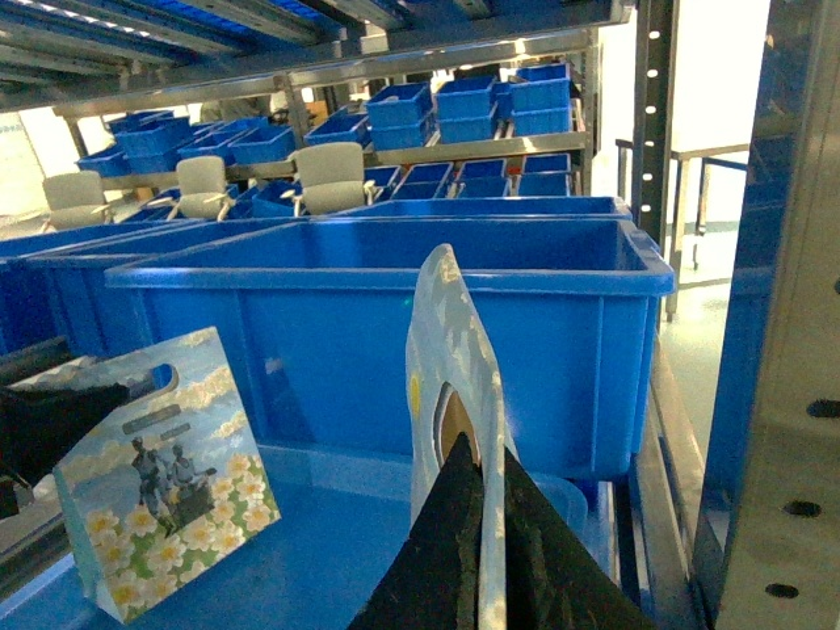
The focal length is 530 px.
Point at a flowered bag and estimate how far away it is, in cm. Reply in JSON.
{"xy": [164, 491], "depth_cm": 33.8}
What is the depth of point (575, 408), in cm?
39.5
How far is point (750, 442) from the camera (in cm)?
21.0
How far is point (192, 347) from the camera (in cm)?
36.2
